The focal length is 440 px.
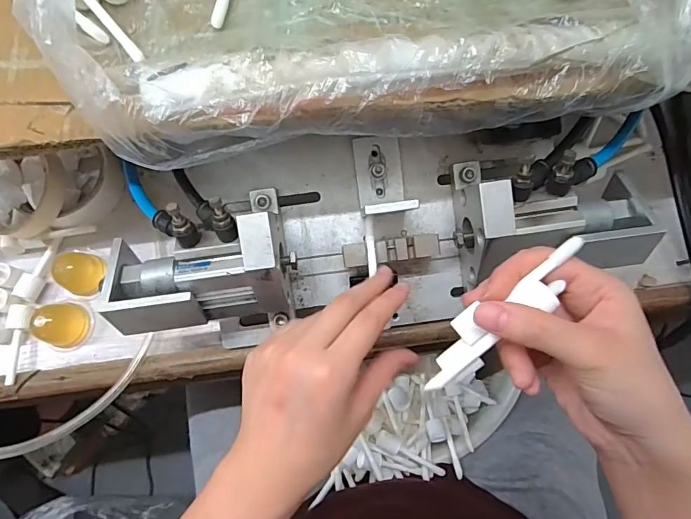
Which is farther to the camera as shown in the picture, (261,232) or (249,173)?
(249,173)

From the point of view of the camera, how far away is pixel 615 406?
0.215 meters

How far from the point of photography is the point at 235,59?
0.812 ft

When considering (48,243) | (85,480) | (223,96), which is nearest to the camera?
(223,96)

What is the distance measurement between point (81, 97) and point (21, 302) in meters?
0.237

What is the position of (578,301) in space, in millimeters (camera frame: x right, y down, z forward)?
(128, 23, 241)

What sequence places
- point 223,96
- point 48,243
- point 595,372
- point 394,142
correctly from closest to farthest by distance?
point 595,372, point 223,96, point 394,142, point 48,243

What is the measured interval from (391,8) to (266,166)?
5.68 inches

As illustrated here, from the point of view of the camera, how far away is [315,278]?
35.1 cm

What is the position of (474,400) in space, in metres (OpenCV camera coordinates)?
(0.150, 0.165, 0.513)

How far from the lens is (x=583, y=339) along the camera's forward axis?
0.696ft

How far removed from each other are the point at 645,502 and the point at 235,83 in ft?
1.041

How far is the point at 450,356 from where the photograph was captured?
0.792 ft

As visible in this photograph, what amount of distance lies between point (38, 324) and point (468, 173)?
354 millimetres

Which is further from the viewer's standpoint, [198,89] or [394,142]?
[394,142]

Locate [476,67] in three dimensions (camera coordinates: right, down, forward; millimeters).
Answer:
(73, -106, 243)

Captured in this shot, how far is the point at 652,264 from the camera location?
0.377 m

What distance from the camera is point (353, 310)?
0.850 feet

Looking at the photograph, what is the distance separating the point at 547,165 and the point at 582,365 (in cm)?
14.3

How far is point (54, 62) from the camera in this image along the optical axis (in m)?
0.219

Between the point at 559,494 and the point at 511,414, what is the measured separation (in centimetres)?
9.0

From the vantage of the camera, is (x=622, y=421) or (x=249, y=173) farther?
(x=249, y=173)

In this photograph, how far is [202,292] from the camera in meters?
0.292
